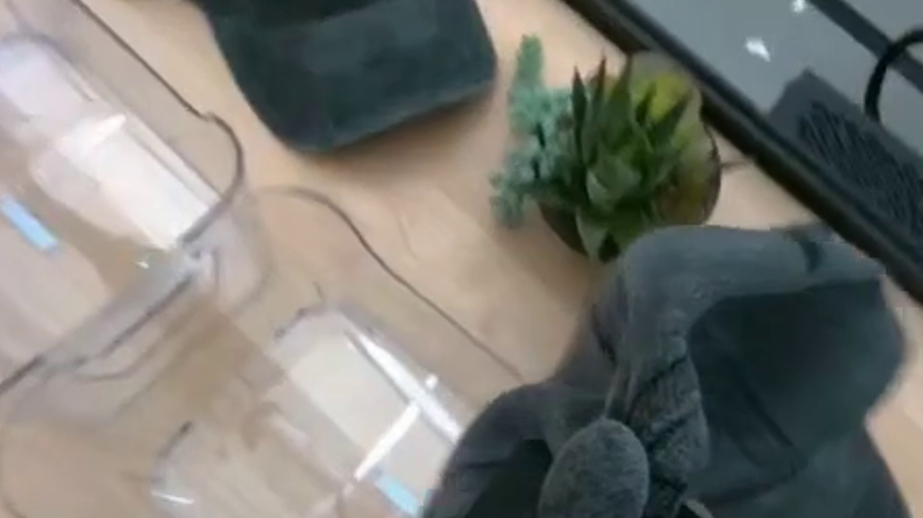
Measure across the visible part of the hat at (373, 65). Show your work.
Real size ≈ 16.1 cm
Endpoints: (230, 65), (494, 65)
Apparent size = 494 − 230 = 264 px
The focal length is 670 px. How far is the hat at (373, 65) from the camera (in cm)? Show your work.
Distance from the camera = focal length × real size ÷ apparent size = 670 × 16.1 ÷ 264 = 40.9 cm
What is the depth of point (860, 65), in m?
1.52
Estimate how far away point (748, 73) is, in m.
1.48
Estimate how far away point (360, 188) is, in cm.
40.1
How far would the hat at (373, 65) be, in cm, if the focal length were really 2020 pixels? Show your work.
Distance from the camera = focal length × real size ÷ apparent size = 2020 × 16.1 ÷ 264 = 123.2 cm
